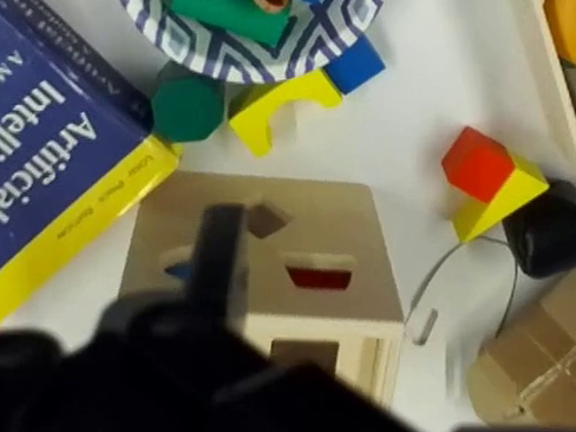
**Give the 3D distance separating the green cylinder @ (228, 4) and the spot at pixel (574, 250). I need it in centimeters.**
About 26 centimeters

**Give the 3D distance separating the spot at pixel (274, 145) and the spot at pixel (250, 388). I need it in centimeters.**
About 45 centimeters

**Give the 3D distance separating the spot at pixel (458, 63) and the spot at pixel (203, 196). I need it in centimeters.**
About 18 centimeters

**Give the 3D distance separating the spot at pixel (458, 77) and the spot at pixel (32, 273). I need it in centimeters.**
About 28 centimeters

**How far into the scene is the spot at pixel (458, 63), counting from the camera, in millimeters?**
About 515 millimeters

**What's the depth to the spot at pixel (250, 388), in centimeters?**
About 10 centimeters

